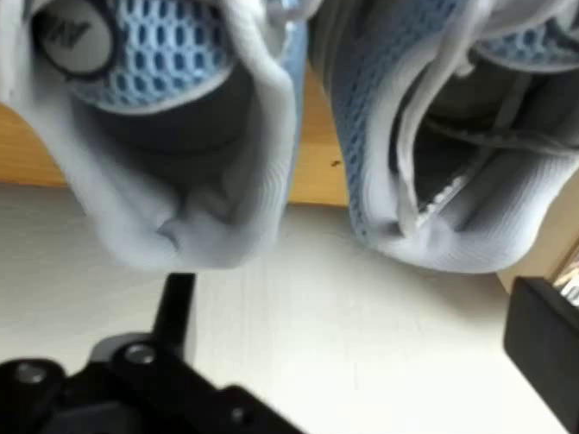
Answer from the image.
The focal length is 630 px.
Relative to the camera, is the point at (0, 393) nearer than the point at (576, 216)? yes
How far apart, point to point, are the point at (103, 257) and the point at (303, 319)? approx 0.111 m
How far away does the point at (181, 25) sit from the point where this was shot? Somewhere near 0.117 m.
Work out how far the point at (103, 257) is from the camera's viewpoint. It's roughly 0.330 m from the lens.
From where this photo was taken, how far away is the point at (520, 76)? It's roughly 0.195 m from the lens.
